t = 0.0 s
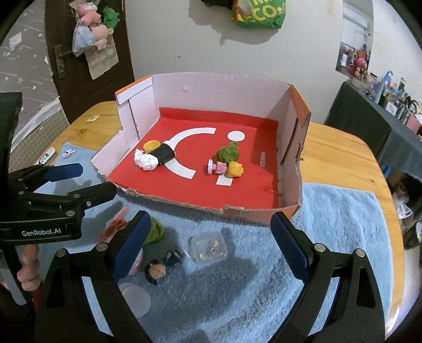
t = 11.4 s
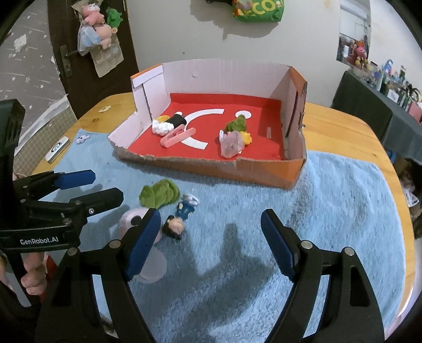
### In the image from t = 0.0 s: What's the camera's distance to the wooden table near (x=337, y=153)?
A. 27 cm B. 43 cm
A

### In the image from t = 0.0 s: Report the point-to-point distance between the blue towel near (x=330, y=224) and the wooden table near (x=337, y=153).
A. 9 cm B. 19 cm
B

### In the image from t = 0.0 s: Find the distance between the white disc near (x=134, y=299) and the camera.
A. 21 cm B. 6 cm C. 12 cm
C

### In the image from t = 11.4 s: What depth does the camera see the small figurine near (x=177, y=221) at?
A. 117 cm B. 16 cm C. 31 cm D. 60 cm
B

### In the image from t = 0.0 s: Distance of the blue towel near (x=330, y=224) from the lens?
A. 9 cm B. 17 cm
B

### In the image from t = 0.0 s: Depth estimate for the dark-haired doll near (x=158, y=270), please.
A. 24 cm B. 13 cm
B

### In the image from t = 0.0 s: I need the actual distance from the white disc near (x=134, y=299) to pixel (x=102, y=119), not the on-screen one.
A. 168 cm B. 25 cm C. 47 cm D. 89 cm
C

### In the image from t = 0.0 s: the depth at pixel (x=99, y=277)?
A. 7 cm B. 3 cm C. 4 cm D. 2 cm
C

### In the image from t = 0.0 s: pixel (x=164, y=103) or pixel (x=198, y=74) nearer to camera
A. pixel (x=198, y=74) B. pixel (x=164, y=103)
A

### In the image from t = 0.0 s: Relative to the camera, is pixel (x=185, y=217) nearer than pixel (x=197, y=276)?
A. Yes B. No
B

